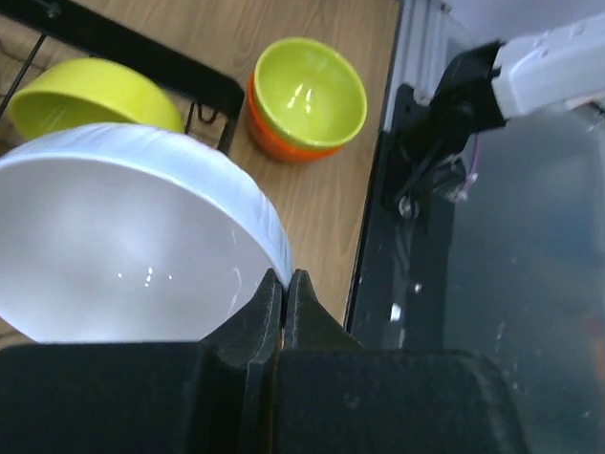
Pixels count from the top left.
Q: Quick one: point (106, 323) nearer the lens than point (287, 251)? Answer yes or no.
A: No.
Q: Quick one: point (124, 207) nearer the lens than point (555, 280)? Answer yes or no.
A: Yes.
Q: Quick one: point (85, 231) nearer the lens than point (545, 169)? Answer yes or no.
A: Yes.
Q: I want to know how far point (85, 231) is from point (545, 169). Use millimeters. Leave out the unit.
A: 693
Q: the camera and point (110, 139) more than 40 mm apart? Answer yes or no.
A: Yes.
